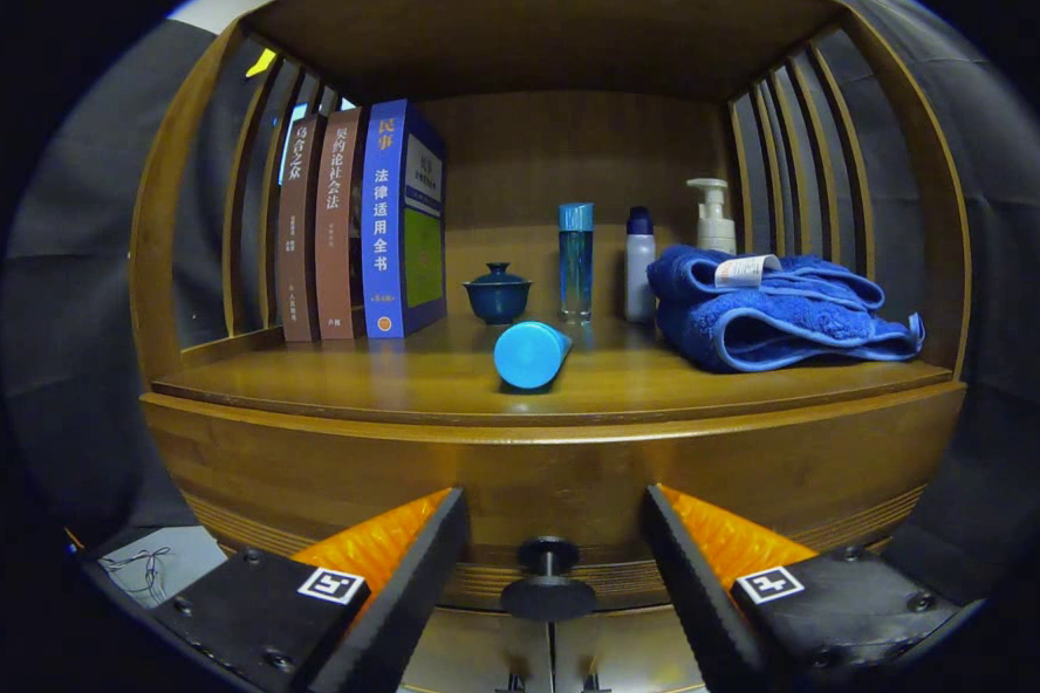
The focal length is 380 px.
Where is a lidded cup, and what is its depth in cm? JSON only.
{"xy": [498, 294], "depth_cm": 37.7}
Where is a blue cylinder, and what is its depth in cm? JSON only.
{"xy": [532, 354], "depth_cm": 17.4}
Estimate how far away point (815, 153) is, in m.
0.262
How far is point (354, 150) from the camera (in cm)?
28.3
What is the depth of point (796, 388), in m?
0.161
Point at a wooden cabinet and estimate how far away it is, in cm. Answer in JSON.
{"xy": [549, 469], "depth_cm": 13.6}
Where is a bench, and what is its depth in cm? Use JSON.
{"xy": [409, 381], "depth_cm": 19.4}
